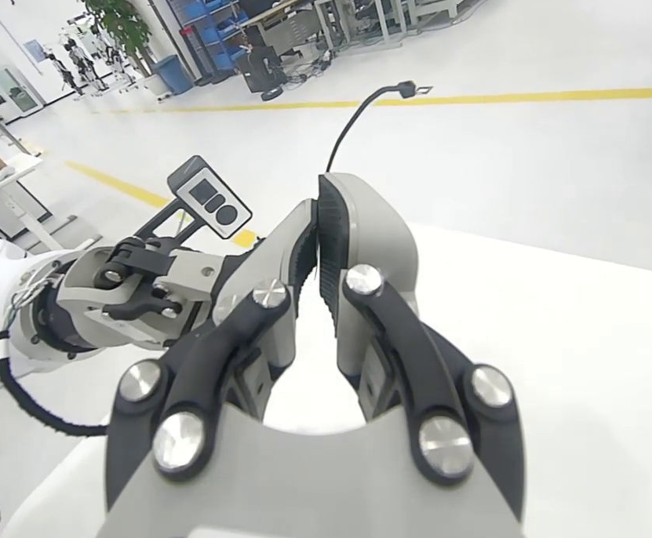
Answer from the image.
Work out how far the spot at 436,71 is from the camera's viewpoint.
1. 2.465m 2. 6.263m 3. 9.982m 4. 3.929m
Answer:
1. 2.465m
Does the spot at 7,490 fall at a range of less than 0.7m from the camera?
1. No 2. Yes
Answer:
1. No
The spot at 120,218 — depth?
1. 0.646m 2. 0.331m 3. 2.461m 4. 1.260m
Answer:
3. 2.461m
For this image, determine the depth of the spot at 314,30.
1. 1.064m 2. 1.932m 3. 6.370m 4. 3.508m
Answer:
4. 3.508m
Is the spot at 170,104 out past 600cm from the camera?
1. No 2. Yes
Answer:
1. No
